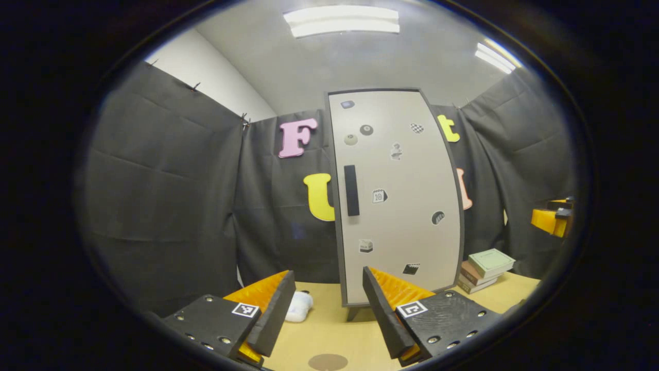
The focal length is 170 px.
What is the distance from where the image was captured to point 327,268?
888 millimetres

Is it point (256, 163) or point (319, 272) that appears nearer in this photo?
point (319, 272)

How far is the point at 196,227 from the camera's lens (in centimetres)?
69.5

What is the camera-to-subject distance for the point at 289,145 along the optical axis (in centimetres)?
113.5

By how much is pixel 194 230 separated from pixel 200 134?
27.77 inches

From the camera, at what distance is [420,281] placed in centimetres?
35.8

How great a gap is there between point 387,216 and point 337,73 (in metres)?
2.440

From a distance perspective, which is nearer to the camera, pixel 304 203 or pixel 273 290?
pixel 273 290

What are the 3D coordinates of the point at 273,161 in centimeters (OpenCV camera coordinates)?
(-39.0, -21.5, 111.1)

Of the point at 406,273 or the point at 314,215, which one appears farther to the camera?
the point at 314,215

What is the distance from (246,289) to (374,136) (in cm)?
51.1

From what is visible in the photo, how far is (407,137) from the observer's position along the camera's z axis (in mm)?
454

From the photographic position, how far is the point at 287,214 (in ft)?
3.224

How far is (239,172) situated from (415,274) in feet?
4.120

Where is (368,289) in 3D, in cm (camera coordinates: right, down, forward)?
(3.5, 10.0, 11.4)

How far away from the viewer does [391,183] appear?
17.14 inches

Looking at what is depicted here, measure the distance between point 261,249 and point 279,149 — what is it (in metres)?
0.803

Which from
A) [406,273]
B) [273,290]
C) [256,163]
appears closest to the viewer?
[273,290]

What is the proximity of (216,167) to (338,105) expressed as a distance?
3.019ft

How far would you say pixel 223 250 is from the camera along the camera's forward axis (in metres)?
0.825

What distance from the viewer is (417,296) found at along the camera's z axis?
0.254 feet

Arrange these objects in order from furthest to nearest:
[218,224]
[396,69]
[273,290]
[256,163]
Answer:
1. [396,69]
2. [256,163]
3. [218,224]
4. [273,290]

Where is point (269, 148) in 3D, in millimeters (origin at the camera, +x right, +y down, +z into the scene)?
(-447, -332, 1148)
